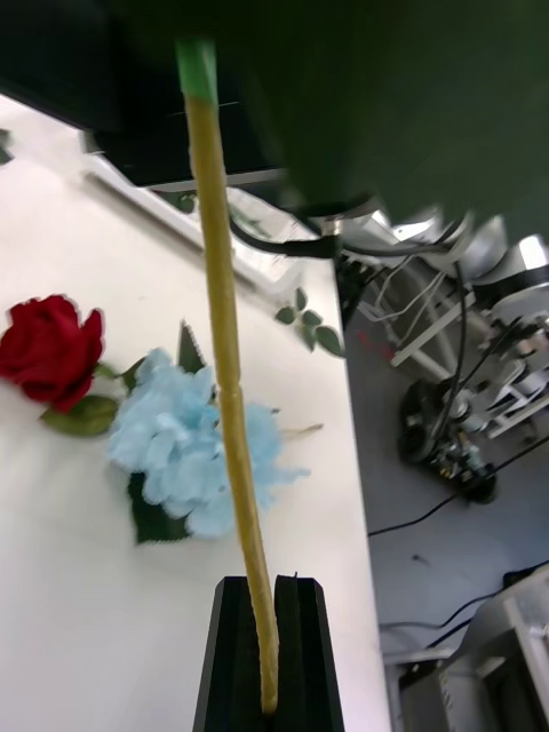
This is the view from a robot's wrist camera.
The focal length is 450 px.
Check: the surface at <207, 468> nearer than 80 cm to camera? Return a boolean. True
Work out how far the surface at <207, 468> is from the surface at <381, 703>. Around 27.2 cm
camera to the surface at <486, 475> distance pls Around 234.8 cm
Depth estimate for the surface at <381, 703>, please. Around 39.5 cm
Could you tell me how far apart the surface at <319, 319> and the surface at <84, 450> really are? Around 53.1 cm
